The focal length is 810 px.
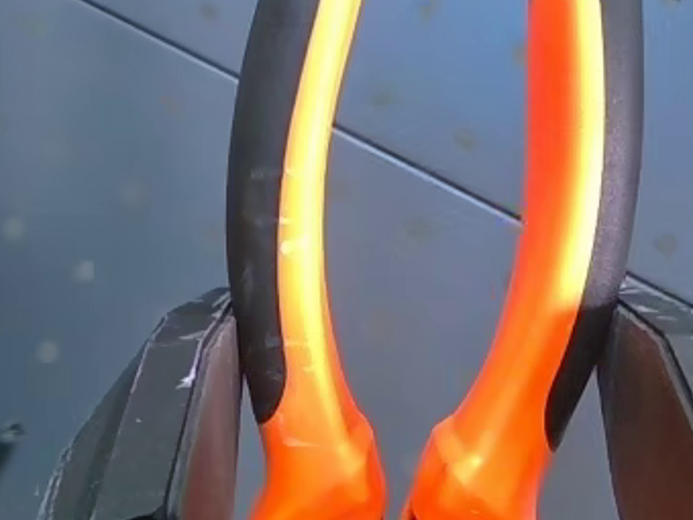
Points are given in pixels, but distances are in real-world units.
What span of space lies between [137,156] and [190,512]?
13.7cm

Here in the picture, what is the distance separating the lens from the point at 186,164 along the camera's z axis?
206mm

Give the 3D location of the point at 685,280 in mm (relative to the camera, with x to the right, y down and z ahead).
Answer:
(75, 4, 177)

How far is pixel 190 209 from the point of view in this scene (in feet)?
0.675

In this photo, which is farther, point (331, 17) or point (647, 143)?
point (647, 143)

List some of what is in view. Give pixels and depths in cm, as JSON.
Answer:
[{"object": "orange-and-black-handled pliers", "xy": [555, 196], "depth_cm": 11.4}]

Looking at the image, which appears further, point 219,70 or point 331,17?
point 219,70

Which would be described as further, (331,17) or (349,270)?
(349,270)

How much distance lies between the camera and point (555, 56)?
11.3 centimetres

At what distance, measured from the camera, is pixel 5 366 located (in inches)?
8.59

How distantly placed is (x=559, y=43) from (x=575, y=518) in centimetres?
11.5

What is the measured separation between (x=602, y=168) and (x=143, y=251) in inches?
5.15

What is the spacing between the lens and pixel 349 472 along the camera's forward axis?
0.363 ft

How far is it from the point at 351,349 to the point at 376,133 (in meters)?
0.053

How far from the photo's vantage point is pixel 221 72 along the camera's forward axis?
0.672ft

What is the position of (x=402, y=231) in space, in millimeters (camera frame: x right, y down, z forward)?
(14, -7, 193)

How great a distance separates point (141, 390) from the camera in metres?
0.101

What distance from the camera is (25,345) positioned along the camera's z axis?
21.7 centimetres
